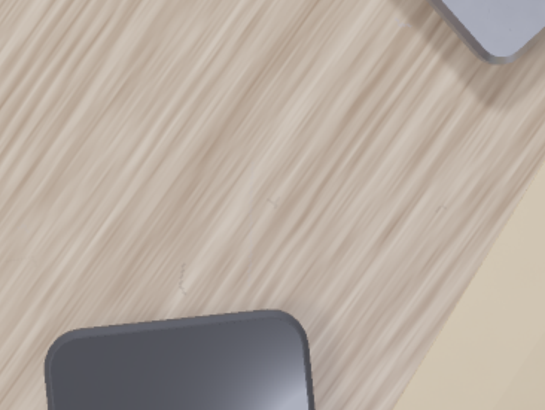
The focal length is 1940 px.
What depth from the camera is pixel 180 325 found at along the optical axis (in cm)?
53.5

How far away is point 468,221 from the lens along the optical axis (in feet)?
1.796

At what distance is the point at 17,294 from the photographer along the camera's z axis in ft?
1.779

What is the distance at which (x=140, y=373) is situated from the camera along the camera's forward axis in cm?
53.5

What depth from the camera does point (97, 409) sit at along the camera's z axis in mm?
535

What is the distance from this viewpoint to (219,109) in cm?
54.2

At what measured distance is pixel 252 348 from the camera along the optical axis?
1.760 feet

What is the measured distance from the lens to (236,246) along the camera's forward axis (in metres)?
0.545
